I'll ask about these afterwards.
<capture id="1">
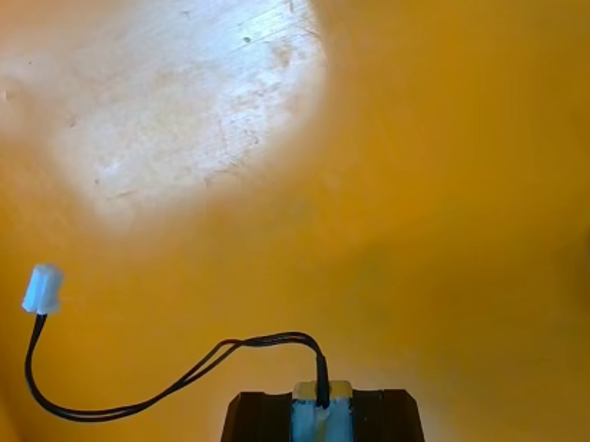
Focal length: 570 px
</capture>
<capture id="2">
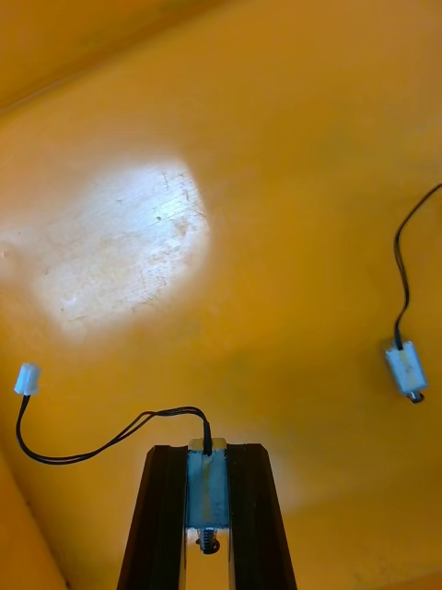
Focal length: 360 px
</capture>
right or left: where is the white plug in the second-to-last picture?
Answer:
Left
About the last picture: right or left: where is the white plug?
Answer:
Left
